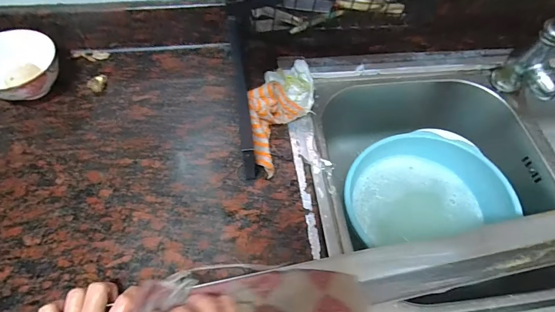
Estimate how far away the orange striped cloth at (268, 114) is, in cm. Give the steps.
Opposite edges: (260, 85), (271, 178)
Physical span ≈ 13.4 cm
Span in pixels = √((271 − 260)² + (178 − 85)²) = 94 px
Focal length ≈ 330 px
Depth = focal length × physical span / span in pixels = 330 × 13.4 / 94 = 47.0 cm
